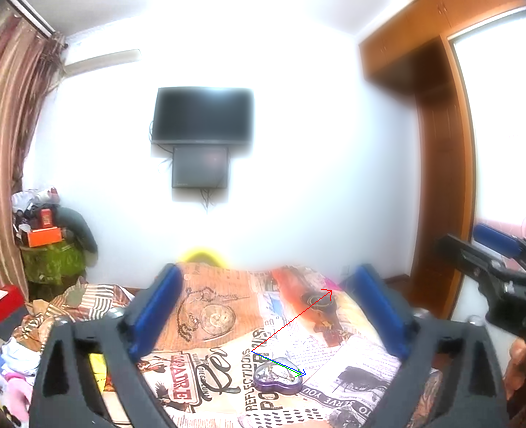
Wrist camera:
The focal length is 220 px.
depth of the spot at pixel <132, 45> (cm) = 114
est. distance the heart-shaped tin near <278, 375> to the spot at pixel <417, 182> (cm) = 225
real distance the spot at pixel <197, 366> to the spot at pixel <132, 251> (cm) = 137
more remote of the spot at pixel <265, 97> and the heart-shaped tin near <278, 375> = spot at pixel <265, 97>
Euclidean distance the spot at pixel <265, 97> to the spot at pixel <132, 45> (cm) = 120
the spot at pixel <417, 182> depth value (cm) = 188
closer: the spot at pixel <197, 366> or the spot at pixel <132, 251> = spot at pixel <197, 366>
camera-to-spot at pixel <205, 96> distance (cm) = 139
